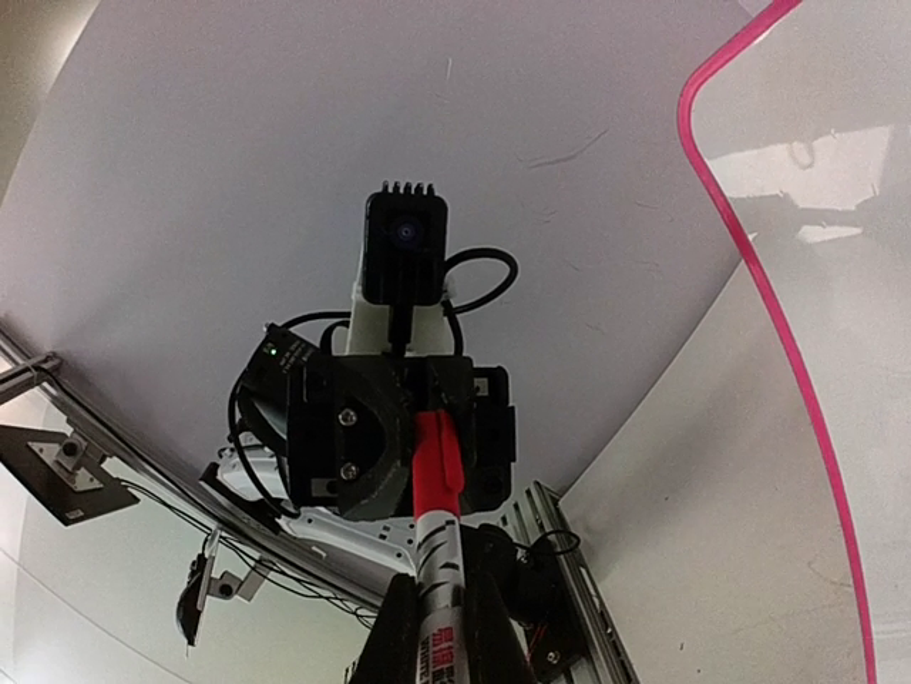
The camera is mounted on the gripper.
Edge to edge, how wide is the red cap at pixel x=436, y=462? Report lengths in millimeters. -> For the red cap at pixel x=436, y=462, the width is 13 mm.
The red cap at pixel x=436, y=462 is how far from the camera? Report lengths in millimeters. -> The z-distance from the camera to the red cap at pixel x=436, y=462 is 125 mm.
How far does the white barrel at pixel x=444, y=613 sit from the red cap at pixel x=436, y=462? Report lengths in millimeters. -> distance from the red cap at pixel x=436, y=462 to the white barrel at pixel x=444, y=613 is roughly 47 mm
